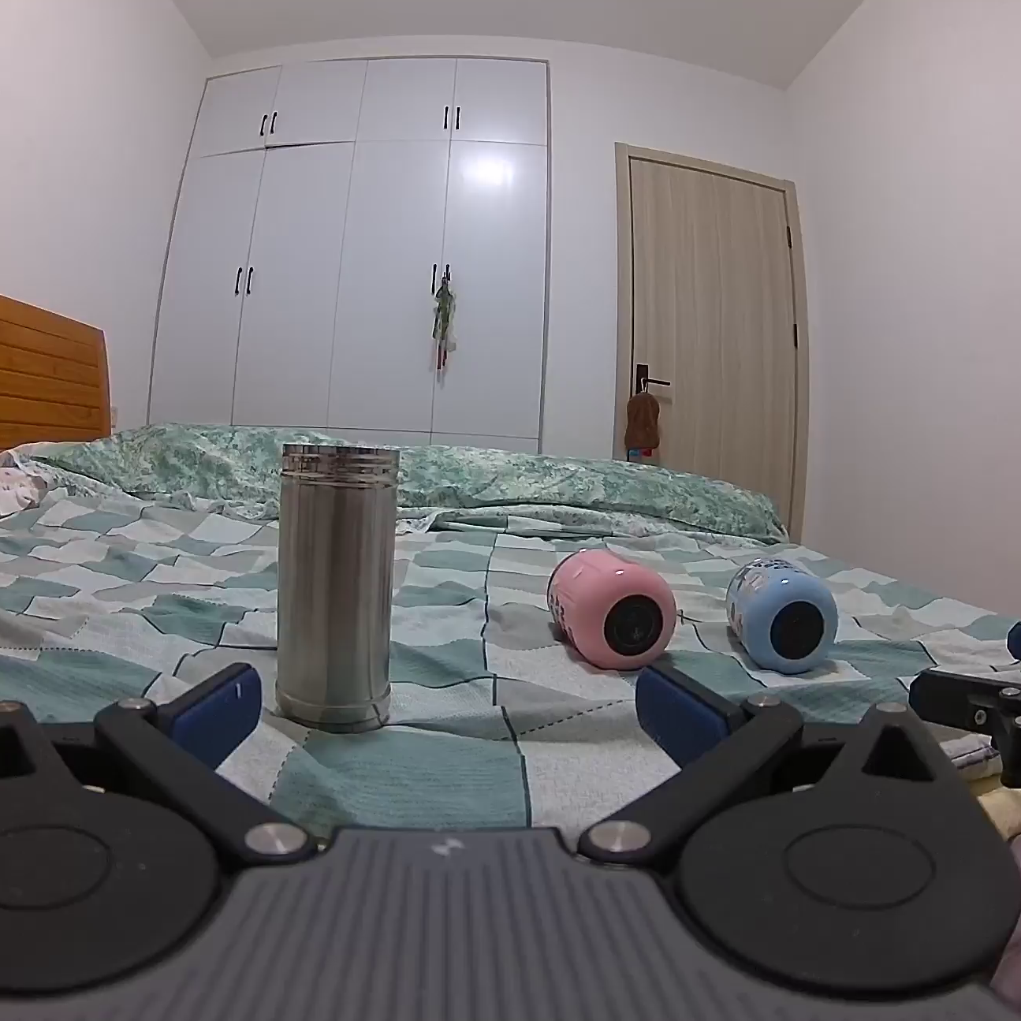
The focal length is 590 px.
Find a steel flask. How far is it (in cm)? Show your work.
Location: (337, 584)
Opposite edges: (277, 586), (392, 590)
Size in pixels = √((392 − 277)² + (590 − 586)²) = 115 px
Actual size ≈ 5.9 cm
Depth = focal length × actual size ÷ size in pixels = 590 × 5.9 ÷ 115 = 30.3 cm
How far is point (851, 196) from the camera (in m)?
1.80
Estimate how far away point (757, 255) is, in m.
2.24
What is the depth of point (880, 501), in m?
1.82
